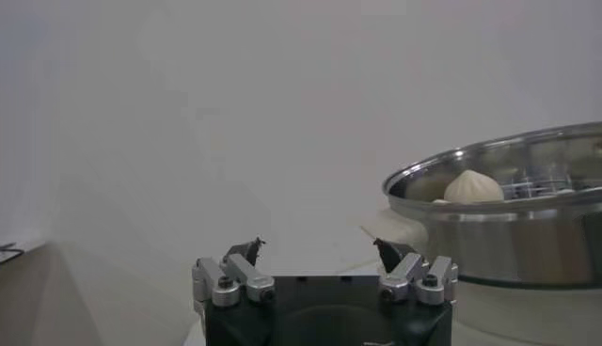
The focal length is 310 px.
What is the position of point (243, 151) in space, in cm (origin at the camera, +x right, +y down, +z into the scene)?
(-12.0, -4.5, 62.4)

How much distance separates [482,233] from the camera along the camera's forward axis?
0.262 m

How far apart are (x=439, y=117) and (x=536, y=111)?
0.217 m

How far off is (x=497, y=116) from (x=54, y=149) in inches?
35.38

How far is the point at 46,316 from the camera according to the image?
0.638 metres

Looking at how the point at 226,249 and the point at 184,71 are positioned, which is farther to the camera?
the point at 226,249

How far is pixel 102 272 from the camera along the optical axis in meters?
0.634

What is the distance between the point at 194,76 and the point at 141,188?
9.64 inches

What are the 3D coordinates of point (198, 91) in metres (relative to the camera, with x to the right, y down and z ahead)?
(-0.201, -0.160, 0.598)

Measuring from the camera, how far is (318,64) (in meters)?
0.611

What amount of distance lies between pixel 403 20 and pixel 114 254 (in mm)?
754

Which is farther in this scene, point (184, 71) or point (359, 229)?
point (359, 229)

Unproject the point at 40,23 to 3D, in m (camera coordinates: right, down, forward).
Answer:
(-0.469, -0.271, 0.550)

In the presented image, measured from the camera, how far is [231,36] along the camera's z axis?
588 millimetres

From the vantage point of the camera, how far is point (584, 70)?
65.3cm

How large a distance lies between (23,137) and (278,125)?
1.574ft

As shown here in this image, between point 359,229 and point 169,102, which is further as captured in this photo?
point 359,229

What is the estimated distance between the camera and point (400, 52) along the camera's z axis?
62.1 centimetres

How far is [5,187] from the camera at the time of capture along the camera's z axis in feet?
1.922

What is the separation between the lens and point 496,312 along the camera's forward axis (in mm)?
281

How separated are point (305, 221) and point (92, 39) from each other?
20.98 inches
